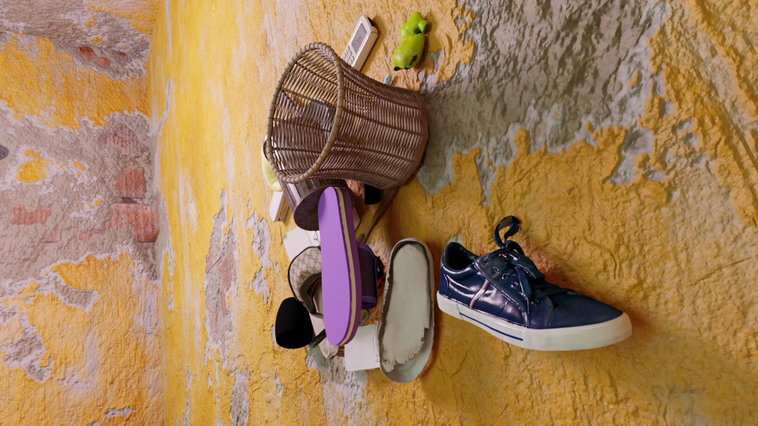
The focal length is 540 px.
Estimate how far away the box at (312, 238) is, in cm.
115.1
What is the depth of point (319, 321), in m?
1.123
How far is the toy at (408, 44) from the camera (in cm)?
94.2
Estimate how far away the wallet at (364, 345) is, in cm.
102.2
